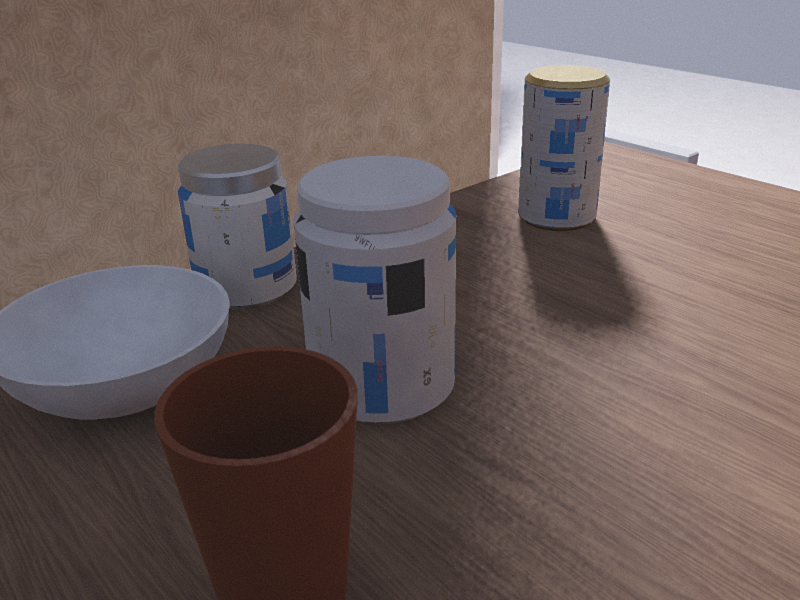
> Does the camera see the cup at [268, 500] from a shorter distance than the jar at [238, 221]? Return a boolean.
True
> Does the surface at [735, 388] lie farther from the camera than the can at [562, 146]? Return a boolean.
False
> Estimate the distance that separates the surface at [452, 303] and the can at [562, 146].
24.8 centimeters.
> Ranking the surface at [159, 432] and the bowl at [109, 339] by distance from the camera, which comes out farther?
The bowl at [109, 339].
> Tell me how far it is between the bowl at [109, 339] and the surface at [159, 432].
26.1 centimeters.
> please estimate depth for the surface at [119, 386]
39.0 centimeters.
